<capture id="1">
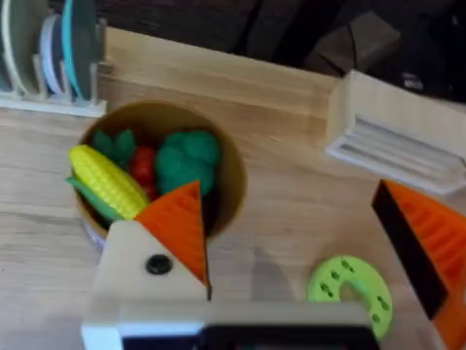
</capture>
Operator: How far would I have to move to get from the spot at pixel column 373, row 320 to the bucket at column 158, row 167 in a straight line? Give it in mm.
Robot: 269 millimetres or so.
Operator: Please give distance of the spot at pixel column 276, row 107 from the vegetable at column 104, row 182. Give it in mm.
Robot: It's about 303 millimetres.
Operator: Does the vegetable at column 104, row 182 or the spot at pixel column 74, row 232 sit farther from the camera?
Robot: The spot at pixel column 74, row 232, by depth.
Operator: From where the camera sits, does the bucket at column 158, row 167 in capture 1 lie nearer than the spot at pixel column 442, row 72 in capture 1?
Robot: Yes
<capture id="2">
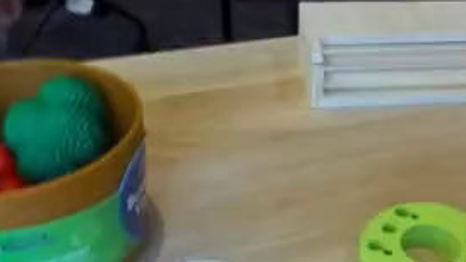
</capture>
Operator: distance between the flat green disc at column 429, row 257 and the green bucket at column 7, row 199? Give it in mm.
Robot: Estimated: 244 millimetres.
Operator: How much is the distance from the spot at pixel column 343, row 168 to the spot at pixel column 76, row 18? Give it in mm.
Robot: My estimate is 2622 millimetres.
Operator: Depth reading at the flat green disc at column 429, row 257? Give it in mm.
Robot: The flat green disc at column 429, row 257 sits about 384 millimetres away.
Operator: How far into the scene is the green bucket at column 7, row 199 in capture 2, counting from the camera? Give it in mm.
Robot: Approximately 308 millimetres.
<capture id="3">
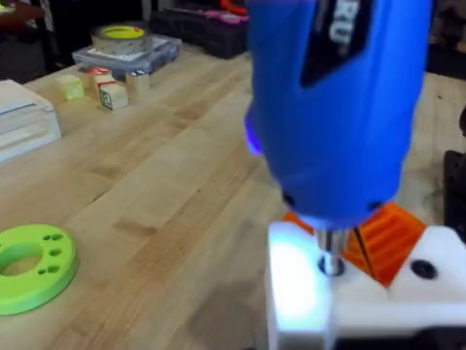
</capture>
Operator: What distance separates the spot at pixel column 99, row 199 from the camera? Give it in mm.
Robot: Estimated at 414 millimetres.
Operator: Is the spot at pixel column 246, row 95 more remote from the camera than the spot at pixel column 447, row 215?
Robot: Yes
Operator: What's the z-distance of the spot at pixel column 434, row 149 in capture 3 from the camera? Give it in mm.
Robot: 552 millimetres, roughly.
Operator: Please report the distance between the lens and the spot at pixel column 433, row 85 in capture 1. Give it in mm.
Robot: It's roughly 2227 millimetres from the lens.
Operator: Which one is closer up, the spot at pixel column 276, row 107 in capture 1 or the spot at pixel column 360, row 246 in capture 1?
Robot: The spot at pixel column 360, row 246 in capture 1, I think.
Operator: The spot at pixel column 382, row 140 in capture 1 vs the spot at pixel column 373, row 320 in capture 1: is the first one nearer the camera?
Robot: No
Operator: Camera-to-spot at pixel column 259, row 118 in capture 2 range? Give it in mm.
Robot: The spot at pixel column 259, row 118 in capture 2 sits about 538 millimetres away.
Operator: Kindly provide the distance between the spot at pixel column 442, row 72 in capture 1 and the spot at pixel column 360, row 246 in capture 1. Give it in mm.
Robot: Somewhere around 2336 millimetres.
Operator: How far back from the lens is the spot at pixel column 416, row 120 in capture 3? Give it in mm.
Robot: The spot at pixel column 416, row 120 in capture 3 sits about 629 millimetres away.
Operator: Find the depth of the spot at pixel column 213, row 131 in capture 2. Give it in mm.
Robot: It's roughly 526 millimetres from the lens.
